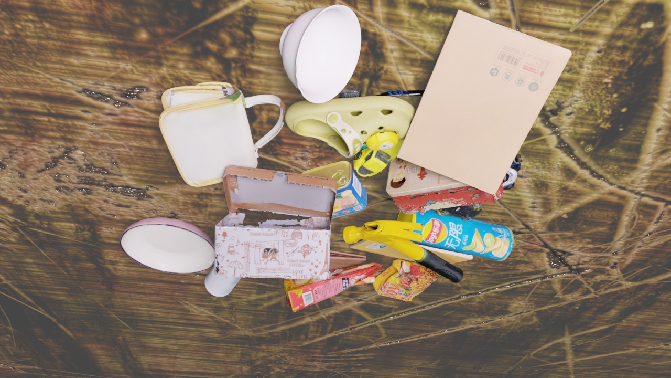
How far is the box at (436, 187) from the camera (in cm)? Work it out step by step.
Edges: (388, 170), (500, 197)
Physical span ≈ 18.1 cm
Apparent span = √((500 − 388)² + (197 − 170)²) = 115 px
Focal length ≈ 480 px
Distance = focal length × physical span ÷ apparent span = 480 × 18.1 ÷ 115 = 75.5 cm
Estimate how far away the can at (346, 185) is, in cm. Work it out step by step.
Edges: (324, 165), (352, 213)
Physical span ≈ 9.6 cm
Apparent span = √((352 − 324)² + (213 − 165)²) = 56 px
Distance = focal length × physical span ÷ apparent span = 480 × 9.6 ÷ 56 = 82.3 cm
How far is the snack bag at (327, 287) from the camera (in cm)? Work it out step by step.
Edges: (284, 288), (382, 269)
Physical span ≈ 21.2 cm
Apparent span = √((382 − 284)² + (288 − 269)²) = 100 px
Distance = focal length × physical span ÷ apparent span = 480 × 21.2 ÷ 100 = 101.8 cm
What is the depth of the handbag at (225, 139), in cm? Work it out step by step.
Edges: (158, 124), (283, 124)
Physical span ≈ 18.9 cm
Apparent span = 283 − 158 = 125 px
Distance = focal length × physical span ÷ apparent span = 480 × 18.9 ÷ 125 = 72.6 cm
